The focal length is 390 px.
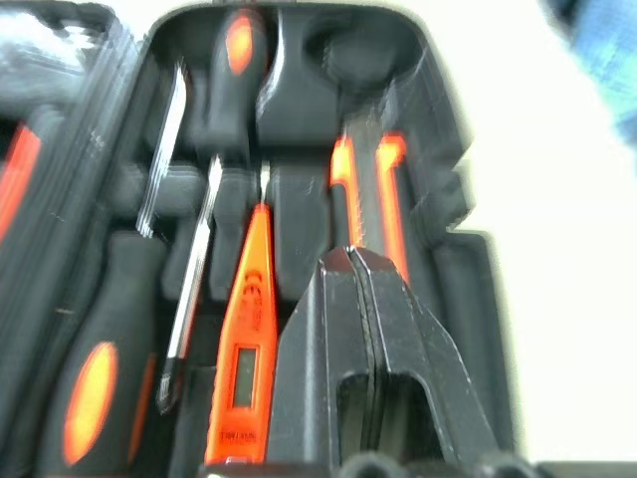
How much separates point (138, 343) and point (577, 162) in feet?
0.661

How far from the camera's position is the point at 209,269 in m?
0.137

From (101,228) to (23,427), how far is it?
65 millimetres

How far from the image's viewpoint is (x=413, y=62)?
0.187 metres

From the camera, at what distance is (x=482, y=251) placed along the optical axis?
0.422 feet

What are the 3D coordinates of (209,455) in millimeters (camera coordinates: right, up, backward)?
(-30, -59, -106)

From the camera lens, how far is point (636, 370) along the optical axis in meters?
0.139

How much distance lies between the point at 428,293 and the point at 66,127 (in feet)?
0.511

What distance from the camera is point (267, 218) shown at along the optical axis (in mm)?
144

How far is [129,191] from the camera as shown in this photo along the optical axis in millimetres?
150

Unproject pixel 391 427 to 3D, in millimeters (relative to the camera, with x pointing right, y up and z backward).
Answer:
(11, -29, -61)

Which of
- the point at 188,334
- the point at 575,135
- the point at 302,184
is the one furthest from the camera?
the point at 575,135

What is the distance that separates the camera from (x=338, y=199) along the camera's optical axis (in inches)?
5.84

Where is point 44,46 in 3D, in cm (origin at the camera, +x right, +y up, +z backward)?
(-13.5, 9.6, -19.2)

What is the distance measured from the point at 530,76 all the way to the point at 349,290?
20.7cm

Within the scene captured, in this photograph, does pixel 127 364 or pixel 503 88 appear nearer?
pixel 127 364

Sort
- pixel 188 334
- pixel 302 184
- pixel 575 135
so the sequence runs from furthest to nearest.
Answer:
pixel 575 135 → pixel 302 184 → pixel 188 334

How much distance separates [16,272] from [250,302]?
0.253 ft

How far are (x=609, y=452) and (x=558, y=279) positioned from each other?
6.1 centimetres

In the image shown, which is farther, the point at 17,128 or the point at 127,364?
the point at 17,128

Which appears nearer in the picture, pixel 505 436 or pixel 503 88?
pixel 505 436

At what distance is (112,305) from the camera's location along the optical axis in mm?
125

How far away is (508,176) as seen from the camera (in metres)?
0.181
